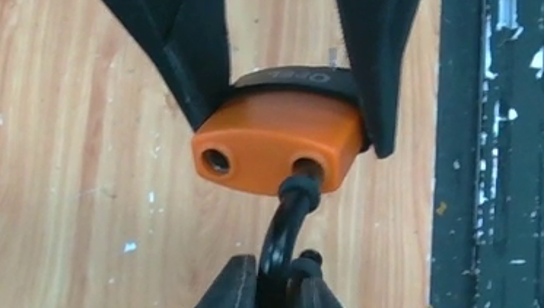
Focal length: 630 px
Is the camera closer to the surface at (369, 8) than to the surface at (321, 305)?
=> No
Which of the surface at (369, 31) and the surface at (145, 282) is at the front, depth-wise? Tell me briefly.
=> Looks like the surface at (369, 31).
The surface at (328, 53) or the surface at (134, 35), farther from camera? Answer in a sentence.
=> The surface at (328, 53), it's more distant.
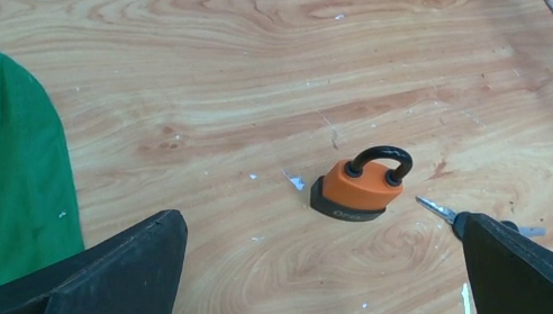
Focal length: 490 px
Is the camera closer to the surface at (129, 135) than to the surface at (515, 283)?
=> No
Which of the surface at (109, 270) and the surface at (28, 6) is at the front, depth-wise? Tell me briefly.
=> Looks like the surface at (109, 270).
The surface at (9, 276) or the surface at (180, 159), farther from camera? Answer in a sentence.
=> The surface at (180, 159), it's more distant.
